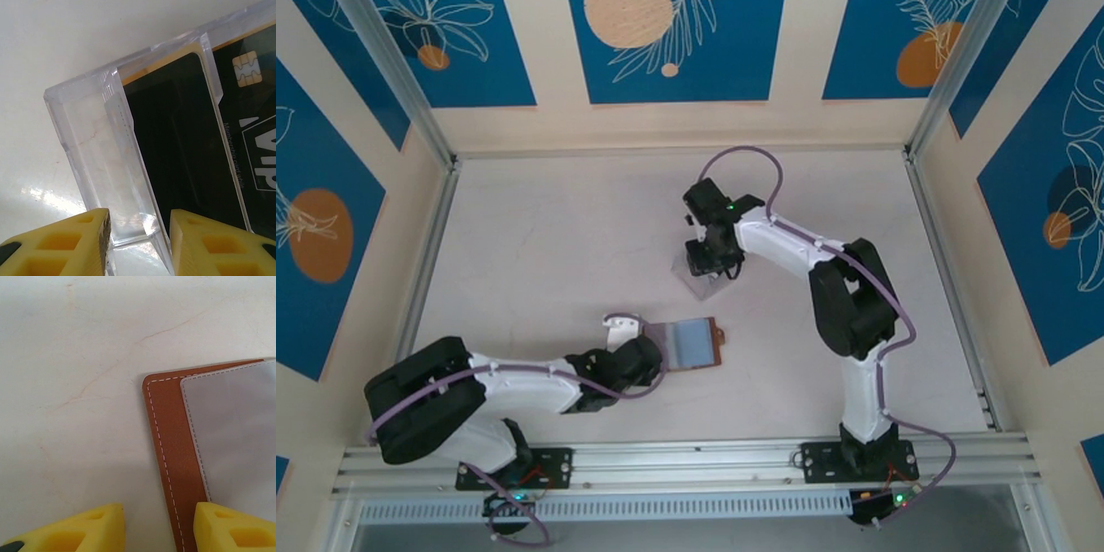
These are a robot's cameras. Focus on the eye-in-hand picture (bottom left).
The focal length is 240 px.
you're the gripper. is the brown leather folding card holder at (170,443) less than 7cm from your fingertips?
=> yes
